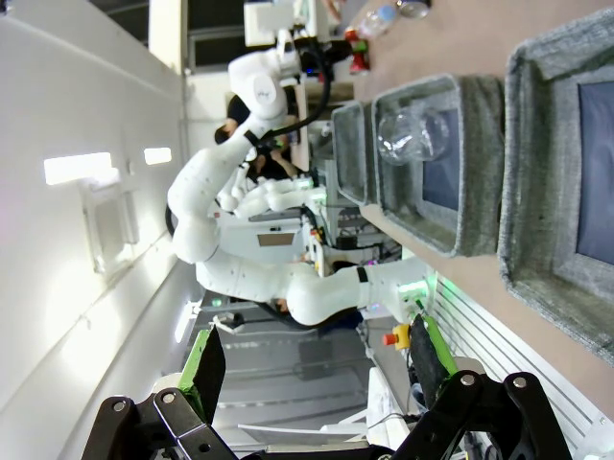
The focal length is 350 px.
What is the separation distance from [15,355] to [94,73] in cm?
244.2

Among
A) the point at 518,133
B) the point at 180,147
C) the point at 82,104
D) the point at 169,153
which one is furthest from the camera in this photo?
the point at 180,147

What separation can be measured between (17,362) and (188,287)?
399.9 cm

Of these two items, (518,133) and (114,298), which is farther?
(114,298)

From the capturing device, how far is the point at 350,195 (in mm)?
838

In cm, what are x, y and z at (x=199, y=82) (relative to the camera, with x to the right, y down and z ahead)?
(-189.6, -280.1, 569.3)

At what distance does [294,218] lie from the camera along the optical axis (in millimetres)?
3521

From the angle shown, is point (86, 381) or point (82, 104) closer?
point (86, 381)

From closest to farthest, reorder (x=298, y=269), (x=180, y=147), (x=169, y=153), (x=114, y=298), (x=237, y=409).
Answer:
(x=298, y=269) → (x=114, y=298) → (x=237, y=409) → (x=169, y=153) → (x=180, y=147)

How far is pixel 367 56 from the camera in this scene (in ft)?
2.688

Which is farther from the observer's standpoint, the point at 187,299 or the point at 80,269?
the point at 187,299

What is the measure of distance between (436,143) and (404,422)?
2.625 feet

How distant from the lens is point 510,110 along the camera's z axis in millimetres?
260

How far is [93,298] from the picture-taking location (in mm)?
2437

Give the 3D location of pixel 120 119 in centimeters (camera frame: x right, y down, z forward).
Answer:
(-192.7, -125.1, 317.9)

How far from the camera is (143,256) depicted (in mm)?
3639

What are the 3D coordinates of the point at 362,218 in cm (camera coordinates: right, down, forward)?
(39.9, -13.8, 241.9)

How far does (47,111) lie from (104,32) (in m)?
1.333

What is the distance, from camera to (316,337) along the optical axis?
500.0 cm

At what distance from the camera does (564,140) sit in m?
0.260

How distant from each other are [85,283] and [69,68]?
1.726m

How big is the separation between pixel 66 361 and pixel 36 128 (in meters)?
1.584

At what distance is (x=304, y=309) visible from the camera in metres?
0.857
